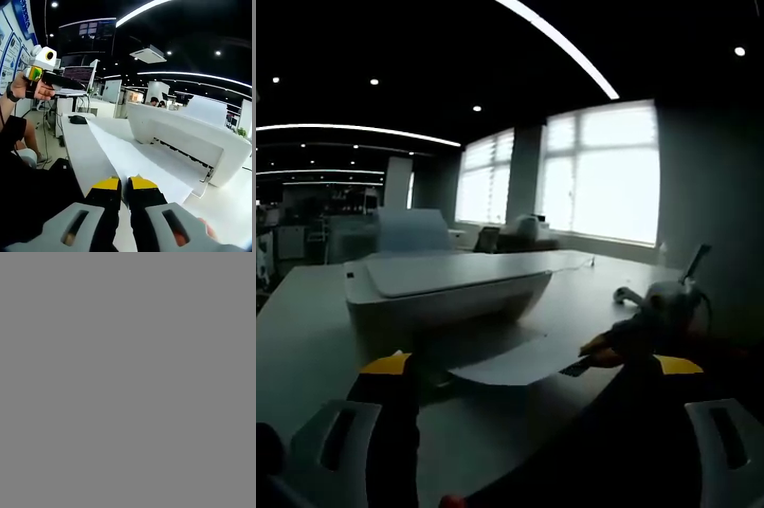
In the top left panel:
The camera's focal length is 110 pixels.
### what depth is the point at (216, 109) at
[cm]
approx. 40.2 centimetres

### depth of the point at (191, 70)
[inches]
approx. 138.3 inches

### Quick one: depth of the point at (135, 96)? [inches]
approx. 196.2 inches

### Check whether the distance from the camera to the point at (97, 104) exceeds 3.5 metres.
nope

